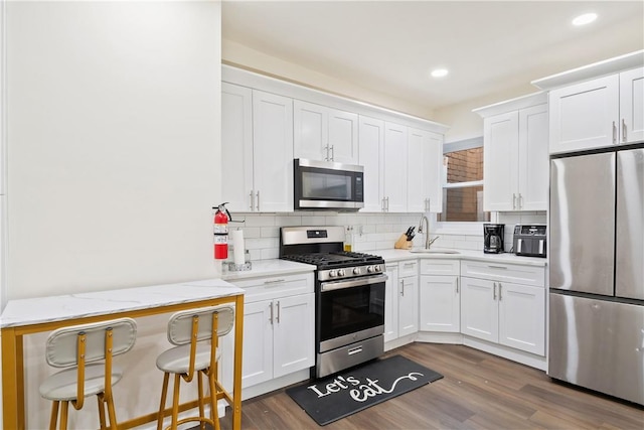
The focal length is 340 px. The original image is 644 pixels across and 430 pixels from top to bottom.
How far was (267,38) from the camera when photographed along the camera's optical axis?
112 inches

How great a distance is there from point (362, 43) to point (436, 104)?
1935mm

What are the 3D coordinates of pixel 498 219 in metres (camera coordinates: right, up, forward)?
(1.99, -0.05, 3.82)

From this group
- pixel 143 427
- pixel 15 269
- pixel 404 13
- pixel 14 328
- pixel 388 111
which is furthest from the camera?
pixel 388 111

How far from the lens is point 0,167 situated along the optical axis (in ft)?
5.38

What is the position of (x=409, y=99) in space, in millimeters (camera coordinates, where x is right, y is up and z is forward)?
(1099, 1461, 4289)

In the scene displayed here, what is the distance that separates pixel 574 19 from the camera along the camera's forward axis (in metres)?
2.51

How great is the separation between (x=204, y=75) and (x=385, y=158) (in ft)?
7.01

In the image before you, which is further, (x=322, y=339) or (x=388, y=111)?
(x=388, y=111)

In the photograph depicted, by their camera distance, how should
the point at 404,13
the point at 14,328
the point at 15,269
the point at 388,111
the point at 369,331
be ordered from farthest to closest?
the point at 388,111 > the point at 369,331 > the point at 404,13 > the point at 15,269 > the point at 14,328

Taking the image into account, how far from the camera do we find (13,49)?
1701 mm

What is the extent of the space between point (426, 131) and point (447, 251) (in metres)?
1.47

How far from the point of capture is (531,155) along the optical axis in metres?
3.35

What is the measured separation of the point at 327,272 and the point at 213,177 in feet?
3.78

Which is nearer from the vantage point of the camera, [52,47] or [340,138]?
[52,47]

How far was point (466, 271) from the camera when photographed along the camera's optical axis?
350 cm

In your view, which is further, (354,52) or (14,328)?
(354,52)

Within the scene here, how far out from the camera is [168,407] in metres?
2.20

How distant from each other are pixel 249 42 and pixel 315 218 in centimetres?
171

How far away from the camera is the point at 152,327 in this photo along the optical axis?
209cm

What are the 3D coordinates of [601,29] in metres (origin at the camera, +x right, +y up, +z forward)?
(2.19, 1.45, 2.67)

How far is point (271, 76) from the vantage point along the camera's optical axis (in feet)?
10.4

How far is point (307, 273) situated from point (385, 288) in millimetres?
961
